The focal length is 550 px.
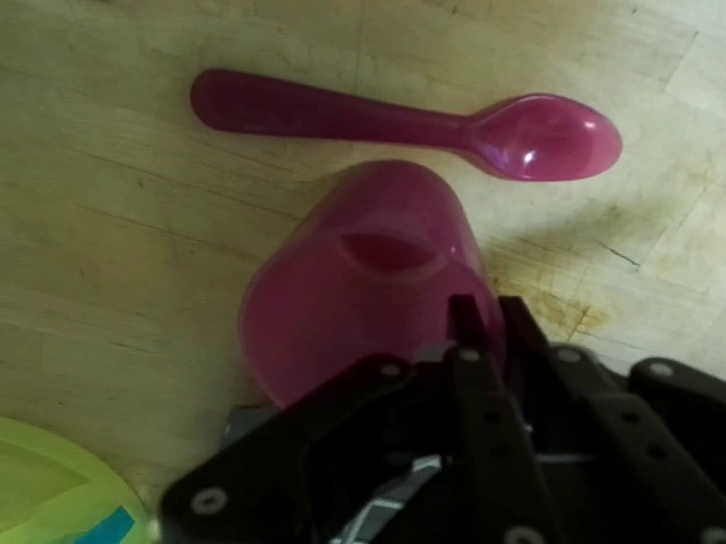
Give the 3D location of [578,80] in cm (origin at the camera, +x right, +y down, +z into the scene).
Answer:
(7.9, -7.1, 20.3)

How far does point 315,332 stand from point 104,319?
0.378ft

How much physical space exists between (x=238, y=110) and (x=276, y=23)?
3.3 centimetres

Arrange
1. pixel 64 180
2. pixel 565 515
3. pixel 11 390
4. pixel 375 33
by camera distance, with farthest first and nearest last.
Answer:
pixel 11 390
pixel 64 180
pixel 375 33
pixel 565 515

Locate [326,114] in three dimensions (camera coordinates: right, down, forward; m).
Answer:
(-0.014, -0.058, 0.206)

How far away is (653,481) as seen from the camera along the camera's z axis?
0.079 meters

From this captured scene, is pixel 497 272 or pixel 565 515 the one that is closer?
pixel 565 515

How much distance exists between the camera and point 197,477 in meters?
0.090

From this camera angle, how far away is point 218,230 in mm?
234

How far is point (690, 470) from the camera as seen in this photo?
0.082 m

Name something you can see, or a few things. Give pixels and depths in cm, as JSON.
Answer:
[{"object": "pink spoon", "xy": [348, 114], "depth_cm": 20.6}, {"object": "translucent pink cup", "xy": [364, 302], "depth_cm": 22.6}]

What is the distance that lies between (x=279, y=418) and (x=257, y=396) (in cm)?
18.3

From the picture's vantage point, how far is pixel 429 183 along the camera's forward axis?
206 mm

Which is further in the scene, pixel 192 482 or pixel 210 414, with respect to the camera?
pixel 210 414

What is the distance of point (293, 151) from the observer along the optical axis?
0.713ft

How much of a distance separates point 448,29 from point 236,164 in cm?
9.4

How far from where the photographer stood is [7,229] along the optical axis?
9.24 inches

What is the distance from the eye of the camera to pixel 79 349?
26.6 cm
